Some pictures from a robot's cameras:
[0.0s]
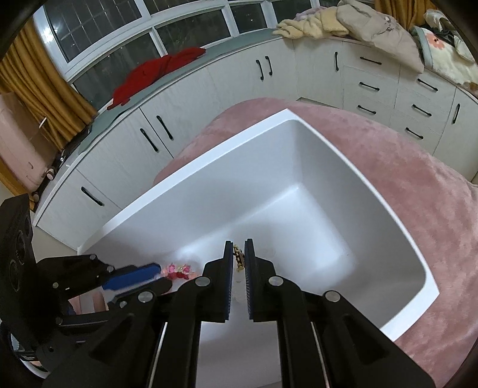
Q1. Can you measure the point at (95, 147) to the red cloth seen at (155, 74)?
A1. 46.8 cm

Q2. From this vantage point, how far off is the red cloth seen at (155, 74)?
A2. 68.6 cm

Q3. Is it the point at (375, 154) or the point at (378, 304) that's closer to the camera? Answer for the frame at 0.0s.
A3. the point at (378, 304)

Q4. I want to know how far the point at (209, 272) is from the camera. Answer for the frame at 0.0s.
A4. 8.8 cm

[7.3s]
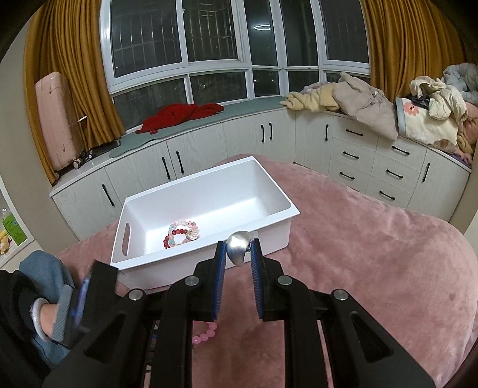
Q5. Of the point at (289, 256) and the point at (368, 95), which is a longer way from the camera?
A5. the point at (368, 95)

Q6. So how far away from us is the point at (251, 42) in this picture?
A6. 142.7 cm

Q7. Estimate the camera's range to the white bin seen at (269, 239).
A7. 27.7 cm

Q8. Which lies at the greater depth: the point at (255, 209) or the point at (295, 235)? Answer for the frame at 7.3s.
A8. the point at (255, 209)

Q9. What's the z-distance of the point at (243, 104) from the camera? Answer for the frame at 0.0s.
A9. 34.5 cm

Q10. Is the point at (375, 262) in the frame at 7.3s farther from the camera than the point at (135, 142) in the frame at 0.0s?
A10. no

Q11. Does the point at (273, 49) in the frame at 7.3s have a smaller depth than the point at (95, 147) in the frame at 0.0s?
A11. no

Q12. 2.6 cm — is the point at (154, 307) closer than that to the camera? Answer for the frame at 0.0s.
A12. no

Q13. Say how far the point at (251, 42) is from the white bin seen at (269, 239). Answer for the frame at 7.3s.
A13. 208.5 cm

